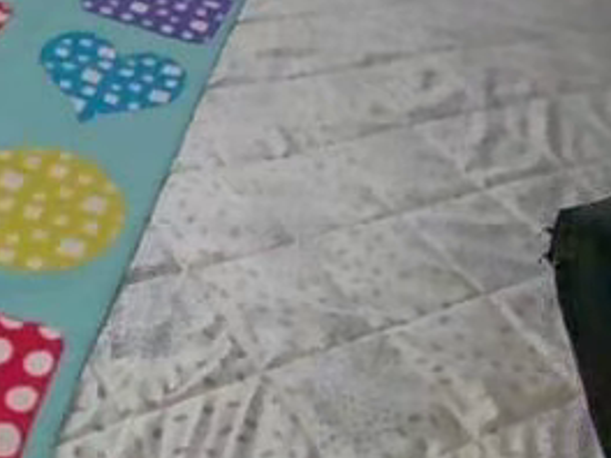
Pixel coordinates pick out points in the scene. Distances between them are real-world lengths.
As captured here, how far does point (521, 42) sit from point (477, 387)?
1.633 feet

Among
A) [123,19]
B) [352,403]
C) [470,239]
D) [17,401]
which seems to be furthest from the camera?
[123,19]

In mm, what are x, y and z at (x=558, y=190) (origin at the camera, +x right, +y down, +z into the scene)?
(211, -34, 835)

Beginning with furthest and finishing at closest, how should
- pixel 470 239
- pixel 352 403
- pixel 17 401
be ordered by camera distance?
pixel 470 239, pixel 352 403, pixel 17 401

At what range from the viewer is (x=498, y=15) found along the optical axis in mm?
1063

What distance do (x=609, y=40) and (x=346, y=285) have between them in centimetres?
56.3

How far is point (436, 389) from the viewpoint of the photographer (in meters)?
0.633

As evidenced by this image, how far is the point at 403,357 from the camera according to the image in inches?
25.41

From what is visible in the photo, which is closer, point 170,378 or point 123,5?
point 170,378

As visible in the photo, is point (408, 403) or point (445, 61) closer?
point (408, 403)

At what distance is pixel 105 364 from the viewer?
1.869 feet

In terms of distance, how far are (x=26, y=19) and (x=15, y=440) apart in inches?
17.16

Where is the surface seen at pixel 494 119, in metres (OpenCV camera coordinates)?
(0.171, -0.102, 0.895)

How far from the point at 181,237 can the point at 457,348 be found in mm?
203

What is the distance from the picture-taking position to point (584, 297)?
0.342ft

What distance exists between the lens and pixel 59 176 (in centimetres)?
67.6

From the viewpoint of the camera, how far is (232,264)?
2.180 ft

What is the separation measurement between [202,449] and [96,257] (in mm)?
157

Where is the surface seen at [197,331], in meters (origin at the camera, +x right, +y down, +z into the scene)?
(-0.070, 0.066, 0.611)

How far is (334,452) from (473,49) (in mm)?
540

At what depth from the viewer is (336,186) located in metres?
0.760

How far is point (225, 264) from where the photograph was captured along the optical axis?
0.663 metres

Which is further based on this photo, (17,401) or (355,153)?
(355,153)
